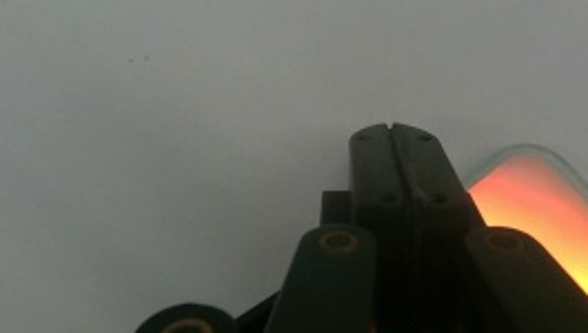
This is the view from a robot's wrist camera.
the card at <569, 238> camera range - 9.3 cm
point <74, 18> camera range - 14.5 cm
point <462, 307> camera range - 7.2 cm
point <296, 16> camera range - 13.4 cm
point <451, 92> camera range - 12.4 cm
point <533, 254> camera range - 6.6 cm
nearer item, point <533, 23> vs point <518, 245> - point <518, 245>
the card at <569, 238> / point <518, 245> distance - 3.4 cm
